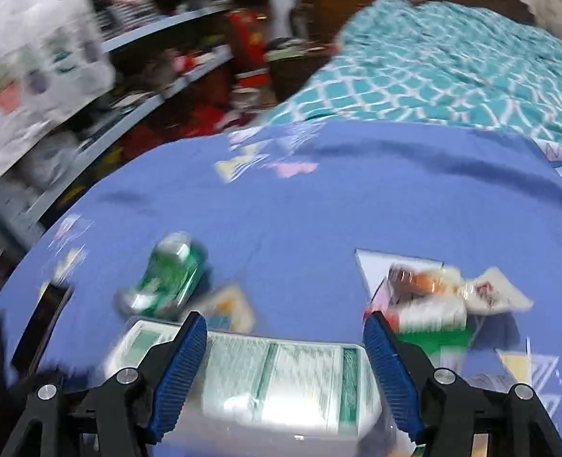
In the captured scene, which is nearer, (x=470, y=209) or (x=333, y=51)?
(x=470, y=209)

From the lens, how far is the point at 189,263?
0.275m

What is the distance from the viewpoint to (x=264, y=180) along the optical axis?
0.438 meters

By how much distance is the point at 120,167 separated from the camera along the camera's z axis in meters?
1.156

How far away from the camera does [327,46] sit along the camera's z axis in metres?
1.654

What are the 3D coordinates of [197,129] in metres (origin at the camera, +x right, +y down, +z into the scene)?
(-0.502, -0.598, 1.659)

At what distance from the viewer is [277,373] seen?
0.108 m

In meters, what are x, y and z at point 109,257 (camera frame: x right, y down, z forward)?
(-0.255, 0.040, 0.385)

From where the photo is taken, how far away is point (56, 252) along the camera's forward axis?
448 mm

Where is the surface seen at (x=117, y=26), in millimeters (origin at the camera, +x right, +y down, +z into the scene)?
(-751, -953, 968)

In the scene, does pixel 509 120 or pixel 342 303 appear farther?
pixel 509 120

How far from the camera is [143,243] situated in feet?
1.271

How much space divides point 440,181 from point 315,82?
632 mm

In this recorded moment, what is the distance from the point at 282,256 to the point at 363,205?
11.9 cm

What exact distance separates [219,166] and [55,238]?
0.388m

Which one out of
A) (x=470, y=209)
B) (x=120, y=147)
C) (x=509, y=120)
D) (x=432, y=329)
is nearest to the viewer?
(x=432, y=329)

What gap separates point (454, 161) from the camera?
35.7 centimetres

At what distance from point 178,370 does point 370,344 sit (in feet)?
0.232

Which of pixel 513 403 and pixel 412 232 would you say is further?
pixel 412 232

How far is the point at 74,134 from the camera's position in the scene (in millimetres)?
912

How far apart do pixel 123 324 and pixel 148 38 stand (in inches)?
59.63

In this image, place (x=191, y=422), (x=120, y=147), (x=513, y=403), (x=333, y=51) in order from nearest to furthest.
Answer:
(x=513, y=403) → (x=191, y=422) → (x=120, y=147) → (x=333, y=51)

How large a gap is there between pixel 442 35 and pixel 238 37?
4.135 ft
